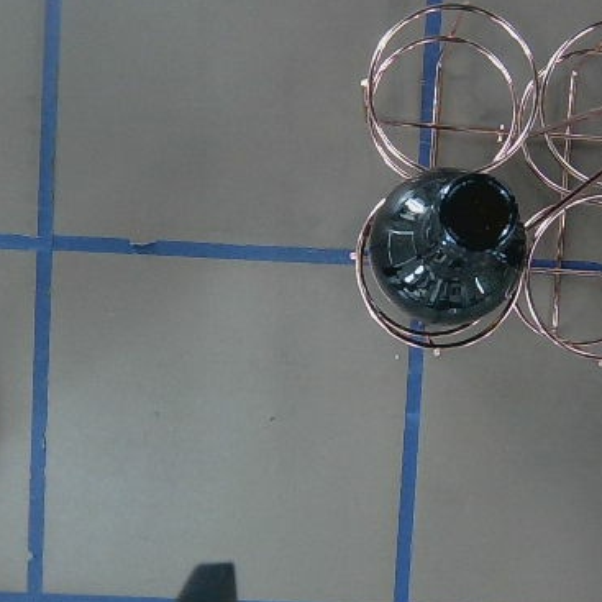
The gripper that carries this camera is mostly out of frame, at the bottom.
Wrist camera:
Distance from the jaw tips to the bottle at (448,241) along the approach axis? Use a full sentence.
The bottle at (448,241) lies ahead of the gripper tips, along the gripper axis, by 9.1 centimeters.

